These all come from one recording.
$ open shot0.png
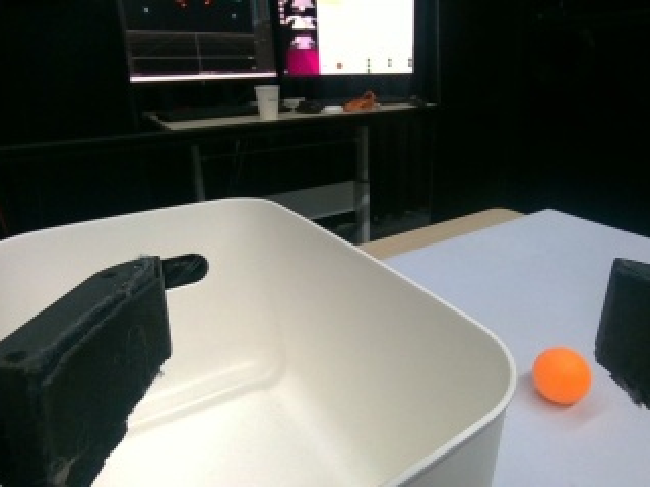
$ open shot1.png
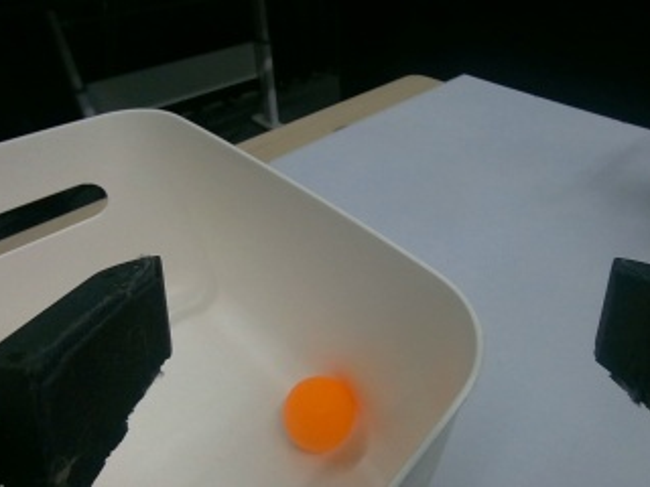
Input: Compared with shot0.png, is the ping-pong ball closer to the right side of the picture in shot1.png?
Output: No
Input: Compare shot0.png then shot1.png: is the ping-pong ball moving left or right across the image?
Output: Left
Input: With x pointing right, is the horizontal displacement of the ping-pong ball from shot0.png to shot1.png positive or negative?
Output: Negative
